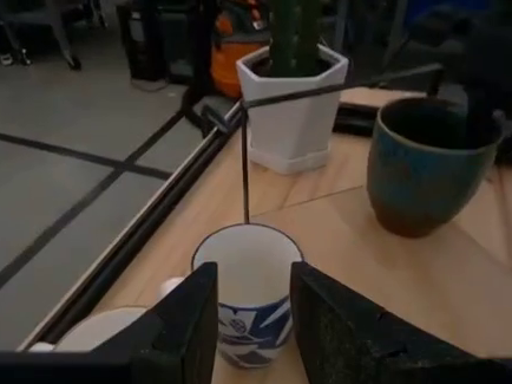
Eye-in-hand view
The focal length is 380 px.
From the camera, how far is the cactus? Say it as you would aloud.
Forty-six centimetres
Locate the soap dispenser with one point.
No soap dispenser in view
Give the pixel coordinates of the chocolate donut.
Chocolate donut not found
